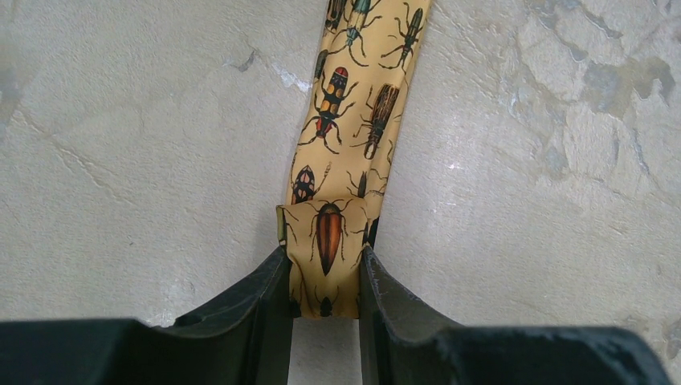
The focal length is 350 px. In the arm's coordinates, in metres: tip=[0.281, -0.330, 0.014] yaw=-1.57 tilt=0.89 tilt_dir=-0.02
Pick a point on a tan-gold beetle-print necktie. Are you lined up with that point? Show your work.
Tan-gold beetle-print necktie: at (327, 216)
Spot straight below the gripper: (327, 250)
Error right in the picture ~ 0.000 m
Error up in the picture ~ 0.015 m
Picture right, in the arm's axes = (cos(yaw), sin(yaw)) = (cos(-1.57), sin(-1.57)) = (0.001, -1.000)
Picture up, in the arm's axes = (-sin(yaw), cos(yaw)) = (1.000, 0.001)
Move = error right * picture right + error up * picture up = 0.000 * (0.001, -1.000) + 0.015 * (1.000, 0.001) = (0.015, 0.000) m
New position = tip + move = (0.281, -0.330) + (0.015, 0.000) = (0.296, -0.330) m
Distance to move = sqrt(0.015**2 + 0.000**2) = 0.015 m
Lined up (within 0.02 m)? 0.015 < 0.02, so yes
